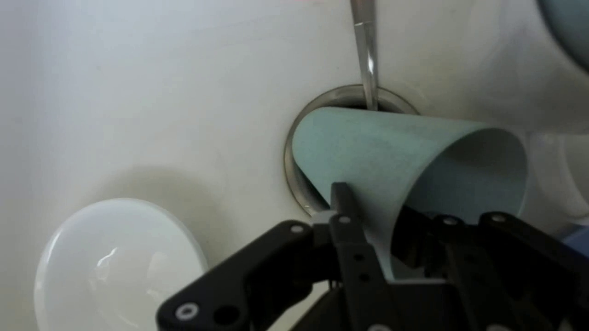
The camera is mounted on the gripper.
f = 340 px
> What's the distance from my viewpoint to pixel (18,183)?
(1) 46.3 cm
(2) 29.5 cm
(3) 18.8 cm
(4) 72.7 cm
(2)
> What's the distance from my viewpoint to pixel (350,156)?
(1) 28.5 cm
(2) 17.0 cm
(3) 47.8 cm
(2)
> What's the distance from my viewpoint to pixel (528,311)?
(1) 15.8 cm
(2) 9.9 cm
(2)
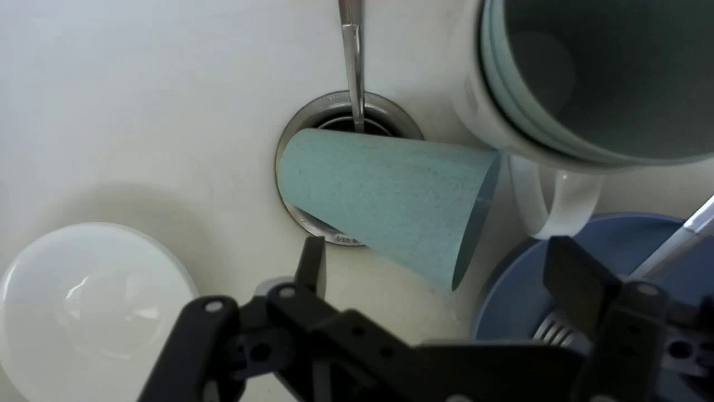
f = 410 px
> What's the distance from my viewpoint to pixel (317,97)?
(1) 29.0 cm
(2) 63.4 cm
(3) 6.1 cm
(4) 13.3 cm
(1)
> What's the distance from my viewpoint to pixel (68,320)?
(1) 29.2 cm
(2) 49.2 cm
(1)
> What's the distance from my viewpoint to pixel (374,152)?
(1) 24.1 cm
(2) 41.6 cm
(1)
